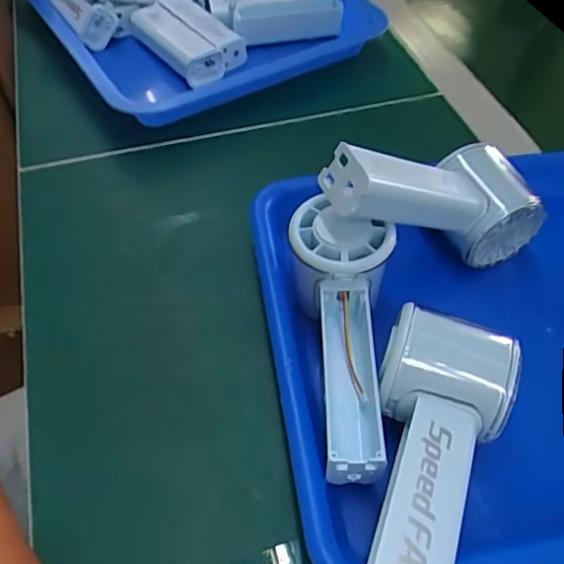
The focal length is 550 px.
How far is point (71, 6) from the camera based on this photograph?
505 millimetres

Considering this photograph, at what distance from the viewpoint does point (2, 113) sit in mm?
505

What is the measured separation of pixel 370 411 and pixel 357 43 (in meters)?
0.352

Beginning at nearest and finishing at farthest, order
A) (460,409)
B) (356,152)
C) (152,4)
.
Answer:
(460,409), (356,152), (152,4)

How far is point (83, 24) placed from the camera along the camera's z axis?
497mm

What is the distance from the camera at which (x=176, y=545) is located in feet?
0.853

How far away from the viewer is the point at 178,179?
1.359 ft

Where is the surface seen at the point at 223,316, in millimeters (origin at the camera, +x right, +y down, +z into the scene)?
(-36, 21, 343)

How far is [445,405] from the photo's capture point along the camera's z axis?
0.828ft

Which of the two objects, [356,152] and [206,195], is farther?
[206,195]

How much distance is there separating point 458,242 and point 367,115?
18.3 centimetres

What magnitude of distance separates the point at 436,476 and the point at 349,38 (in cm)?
40.0

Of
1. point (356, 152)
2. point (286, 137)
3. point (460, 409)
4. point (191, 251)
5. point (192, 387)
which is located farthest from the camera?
point (286, 137)

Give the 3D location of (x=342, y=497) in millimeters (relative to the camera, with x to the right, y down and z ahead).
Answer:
(28, 101, 260)

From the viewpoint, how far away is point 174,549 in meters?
0.259

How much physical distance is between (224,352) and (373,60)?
328mm

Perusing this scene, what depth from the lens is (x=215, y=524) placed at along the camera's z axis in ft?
0.870

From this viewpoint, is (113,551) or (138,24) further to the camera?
(138,24)

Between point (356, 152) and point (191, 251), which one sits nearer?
point (356, 152)

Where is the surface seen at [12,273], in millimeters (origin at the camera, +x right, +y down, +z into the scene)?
(-313, -10, 643)

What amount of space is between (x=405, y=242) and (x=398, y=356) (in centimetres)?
8.3

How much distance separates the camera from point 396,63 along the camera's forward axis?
50.8 centimetres

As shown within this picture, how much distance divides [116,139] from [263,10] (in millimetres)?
189
